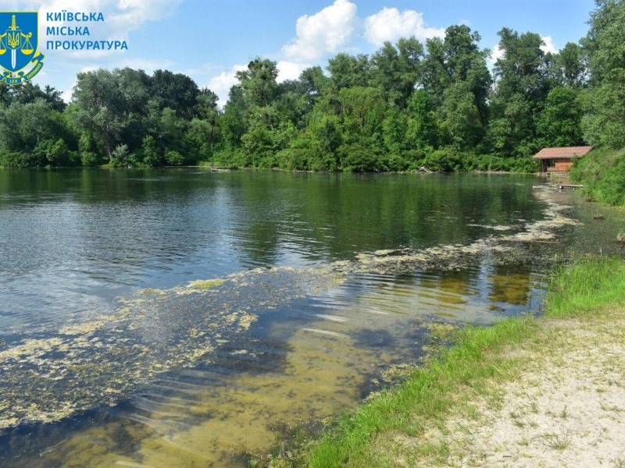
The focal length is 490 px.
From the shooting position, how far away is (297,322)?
40.6 feet

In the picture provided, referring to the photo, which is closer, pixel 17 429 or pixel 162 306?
pixel 17 429

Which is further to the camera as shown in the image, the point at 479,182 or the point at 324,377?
the point at 479,182

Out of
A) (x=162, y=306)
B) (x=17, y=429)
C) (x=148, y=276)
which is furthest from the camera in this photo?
(x=148, y=276)

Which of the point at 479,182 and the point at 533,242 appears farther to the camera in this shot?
the point at 479,182

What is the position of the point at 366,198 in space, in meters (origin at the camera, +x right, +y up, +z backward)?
(4.61, 3.06, -42.59)

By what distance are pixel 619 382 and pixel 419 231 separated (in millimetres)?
19014

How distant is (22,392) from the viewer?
8805 millimetres

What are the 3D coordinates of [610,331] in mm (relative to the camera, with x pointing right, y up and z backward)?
(5739, -1888, -9523)

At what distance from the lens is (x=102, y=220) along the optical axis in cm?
2994

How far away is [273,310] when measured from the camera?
1329 cm

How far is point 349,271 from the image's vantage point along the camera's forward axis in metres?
17.6

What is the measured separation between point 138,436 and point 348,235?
1804 cm

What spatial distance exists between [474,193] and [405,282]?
35.5 m

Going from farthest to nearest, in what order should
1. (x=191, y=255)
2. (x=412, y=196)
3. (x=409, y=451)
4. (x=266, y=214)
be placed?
(x=412, y=196) → (x=266, y=214) → (x=191, y=255) → (x=409, y=451)

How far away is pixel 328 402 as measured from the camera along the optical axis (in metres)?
8.38

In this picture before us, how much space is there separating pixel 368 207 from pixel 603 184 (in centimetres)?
1881

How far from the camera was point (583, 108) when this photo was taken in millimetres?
77438

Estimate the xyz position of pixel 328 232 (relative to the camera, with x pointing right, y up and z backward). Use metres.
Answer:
(0.84, 0.10, -25.88)

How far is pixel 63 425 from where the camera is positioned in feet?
25.5

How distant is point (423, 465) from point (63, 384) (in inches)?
267

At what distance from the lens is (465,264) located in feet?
60.9

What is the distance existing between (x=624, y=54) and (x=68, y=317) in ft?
158
